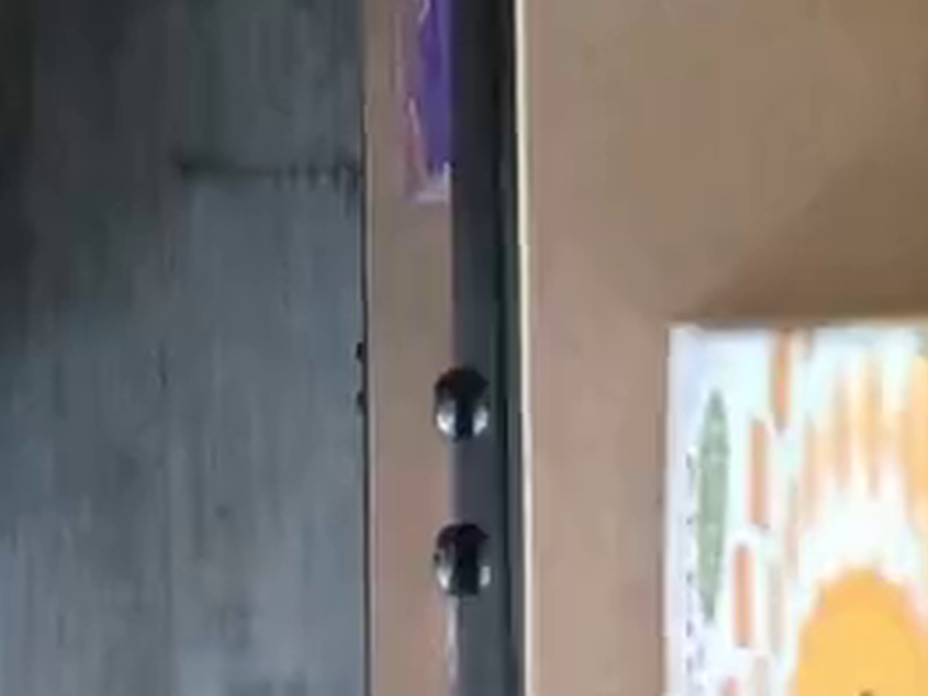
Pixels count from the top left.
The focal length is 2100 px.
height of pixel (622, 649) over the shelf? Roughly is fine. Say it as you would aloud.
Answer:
Zero centimetres.
